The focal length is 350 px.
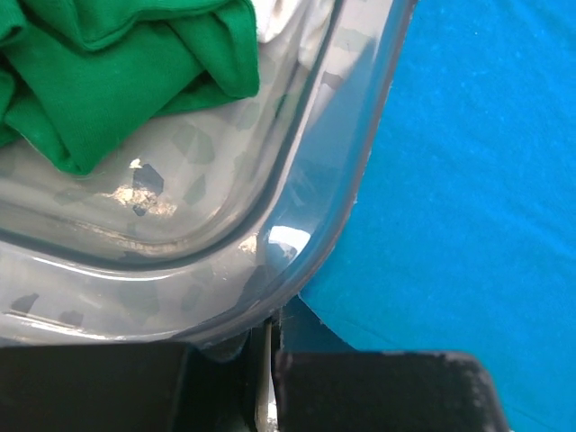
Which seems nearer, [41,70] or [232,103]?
[41,70]

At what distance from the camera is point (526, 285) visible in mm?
188

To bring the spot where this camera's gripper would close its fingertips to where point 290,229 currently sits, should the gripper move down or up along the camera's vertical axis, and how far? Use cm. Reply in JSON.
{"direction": "up", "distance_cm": 2.0}

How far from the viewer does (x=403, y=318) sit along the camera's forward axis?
0.17 metres

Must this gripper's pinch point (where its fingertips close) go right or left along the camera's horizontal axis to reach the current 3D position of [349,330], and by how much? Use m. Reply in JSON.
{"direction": "right", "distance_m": 0.033}

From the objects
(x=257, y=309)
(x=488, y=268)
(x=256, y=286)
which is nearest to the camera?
(x=257, y=309)

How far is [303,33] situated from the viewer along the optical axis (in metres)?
0.17

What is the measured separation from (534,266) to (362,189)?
0.360 ft

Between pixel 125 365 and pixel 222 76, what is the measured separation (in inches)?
4.63

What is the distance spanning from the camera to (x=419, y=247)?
6.83 inches

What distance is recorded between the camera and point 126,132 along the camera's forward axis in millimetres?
126

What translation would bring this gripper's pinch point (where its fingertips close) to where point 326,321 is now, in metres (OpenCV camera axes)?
(0.023, 0.021, 0.007)

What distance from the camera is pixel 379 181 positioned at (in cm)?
17.2

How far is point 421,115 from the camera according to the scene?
7.26 inches

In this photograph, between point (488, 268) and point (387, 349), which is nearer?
point (387, 349)

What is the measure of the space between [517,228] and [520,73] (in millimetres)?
95

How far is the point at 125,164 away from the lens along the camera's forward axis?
0.14 metres

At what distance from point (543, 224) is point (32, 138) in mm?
244

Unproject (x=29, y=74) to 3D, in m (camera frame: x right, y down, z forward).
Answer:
(-0.078, -0.043, 0.102)

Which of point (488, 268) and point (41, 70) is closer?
point (41, 70)

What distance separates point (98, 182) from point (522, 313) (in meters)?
0.21

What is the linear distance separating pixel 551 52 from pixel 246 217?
21.9cm

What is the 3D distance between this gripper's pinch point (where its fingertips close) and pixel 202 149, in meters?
0.06

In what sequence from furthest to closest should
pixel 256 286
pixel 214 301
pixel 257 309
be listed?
pixel 214 301 → pixel 256 286 → pixel 257 309

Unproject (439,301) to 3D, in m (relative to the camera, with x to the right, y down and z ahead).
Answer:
(0.072, 0.041, 0.172)

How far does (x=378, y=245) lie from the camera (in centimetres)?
16.7

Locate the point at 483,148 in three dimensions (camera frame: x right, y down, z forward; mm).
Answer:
(105, -39, 193)
